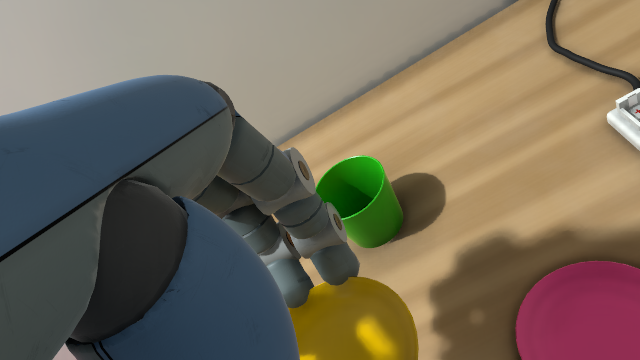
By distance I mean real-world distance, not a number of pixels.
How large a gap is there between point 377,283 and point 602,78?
0.926 ft

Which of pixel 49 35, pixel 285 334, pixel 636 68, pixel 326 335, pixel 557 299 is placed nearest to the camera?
pixel 285 334

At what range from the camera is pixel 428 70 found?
0.54m

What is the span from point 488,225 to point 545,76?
15.8 centimetres

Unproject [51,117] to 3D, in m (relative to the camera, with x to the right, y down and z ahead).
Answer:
(-0.059, -0.014, 0.112)

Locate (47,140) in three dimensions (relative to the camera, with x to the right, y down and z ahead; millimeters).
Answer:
(-55, -8, 104)

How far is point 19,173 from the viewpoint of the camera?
9.2 cm

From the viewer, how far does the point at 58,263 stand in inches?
3.58

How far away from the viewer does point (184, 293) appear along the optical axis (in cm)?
11.2

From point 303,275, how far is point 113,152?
0.19 m

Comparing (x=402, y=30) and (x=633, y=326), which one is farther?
(x=402, y=30)

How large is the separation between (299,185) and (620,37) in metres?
0.34

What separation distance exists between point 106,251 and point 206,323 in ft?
0.09

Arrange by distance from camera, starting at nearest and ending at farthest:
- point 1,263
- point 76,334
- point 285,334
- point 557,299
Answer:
point 1,263 → point 76,334 → point 285,334 → point 557,299

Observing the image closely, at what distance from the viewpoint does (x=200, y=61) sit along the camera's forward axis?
0.52m

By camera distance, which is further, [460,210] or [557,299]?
[460,210]

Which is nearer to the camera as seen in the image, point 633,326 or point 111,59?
point 633,326

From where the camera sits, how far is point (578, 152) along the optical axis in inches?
15.21

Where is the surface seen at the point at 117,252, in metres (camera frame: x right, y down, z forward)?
(-0.042, 0.015, 0.106)

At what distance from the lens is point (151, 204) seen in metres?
0.12

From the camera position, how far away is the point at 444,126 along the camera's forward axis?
0.48 m

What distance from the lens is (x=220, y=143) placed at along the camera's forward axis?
172 mm

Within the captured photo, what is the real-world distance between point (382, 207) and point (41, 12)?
0.35 meters
